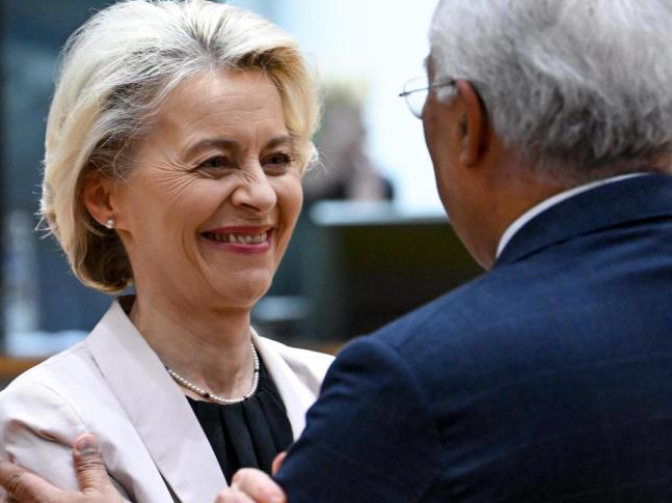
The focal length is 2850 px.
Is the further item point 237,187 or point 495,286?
point 237,187

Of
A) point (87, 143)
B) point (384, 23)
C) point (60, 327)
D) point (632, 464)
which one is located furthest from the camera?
point (384, 23)

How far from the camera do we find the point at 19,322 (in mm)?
10109

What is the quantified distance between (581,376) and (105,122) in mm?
1397

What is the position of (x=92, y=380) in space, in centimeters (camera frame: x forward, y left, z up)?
(384, 33, -17)

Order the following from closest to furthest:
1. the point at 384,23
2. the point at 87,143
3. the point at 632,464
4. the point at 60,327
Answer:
the point at 632,464, the point at 87,143, the point at 60,327, the point at 384,23

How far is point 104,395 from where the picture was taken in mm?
3799

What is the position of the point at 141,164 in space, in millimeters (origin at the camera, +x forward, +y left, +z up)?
(4033, 275, 124)

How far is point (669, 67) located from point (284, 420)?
1.41 meters

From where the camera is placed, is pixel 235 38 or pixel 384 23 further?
pixel 384 23

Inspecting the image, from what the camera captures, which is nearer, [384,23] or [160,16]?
[160,16]

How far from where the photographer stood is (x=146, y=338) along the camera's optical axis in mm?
4069

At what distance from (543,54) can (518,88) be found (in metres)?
0.05

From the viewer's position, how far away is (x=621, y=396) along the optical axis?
273 cm

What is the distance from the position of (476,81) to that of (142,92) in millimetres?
1164

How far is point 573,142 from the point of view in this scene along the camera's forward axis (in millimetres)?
2855

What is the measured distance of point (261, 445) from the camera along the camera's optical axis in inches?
159

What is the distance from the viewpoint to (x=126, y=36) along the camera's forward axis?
13.1 feet

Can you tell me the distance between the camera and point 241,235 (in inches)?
161

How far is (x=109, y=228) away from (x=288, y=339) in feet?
18.7

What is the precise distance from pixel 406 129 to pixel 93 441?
943cm

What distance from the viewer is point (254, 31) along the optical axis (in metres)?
4.11

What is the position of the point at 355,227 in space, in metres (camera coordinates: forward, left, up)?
(9.43, -0.07, 0.08)
